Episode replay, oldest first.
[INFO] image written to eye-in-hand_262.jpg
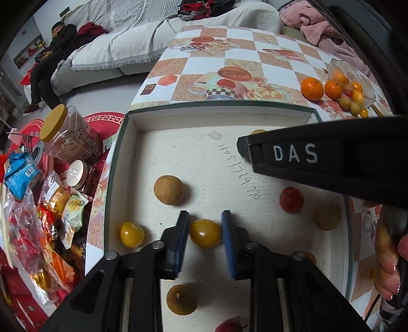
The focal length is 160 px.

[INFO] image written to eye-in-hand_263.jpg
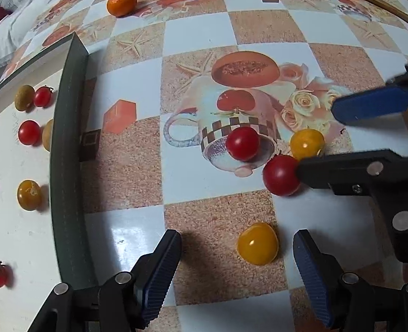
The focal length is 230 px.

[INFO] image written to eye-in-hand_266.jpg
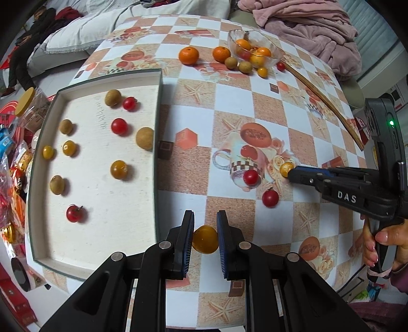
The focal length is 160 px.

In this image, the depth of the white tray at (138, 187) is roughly 0.179 m.
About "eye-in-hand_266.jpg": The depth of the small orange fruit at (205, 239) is 0.108 m.
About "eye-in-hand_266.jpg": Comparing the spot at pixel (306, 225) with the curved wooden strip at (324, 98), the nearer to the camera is the spot at pixel (306, 225).
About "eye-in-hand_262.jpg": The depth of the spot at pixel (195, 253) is 0.119 m.
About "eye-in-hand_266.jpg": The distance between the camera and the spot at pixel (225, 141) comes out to 0.214 m.
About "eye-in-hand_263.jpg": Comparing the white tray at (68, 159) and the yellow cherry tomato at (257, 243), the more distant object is the white tray.
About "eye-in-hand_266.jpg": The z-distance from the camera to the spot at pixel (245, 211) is 0.195 m.
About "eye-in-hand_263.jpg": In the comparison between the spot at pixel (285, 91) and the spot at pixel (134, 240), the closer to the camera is the spot at pixel (134, 240).
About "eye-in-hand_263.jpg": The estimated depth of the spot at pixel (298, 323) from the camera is 0.098 m.
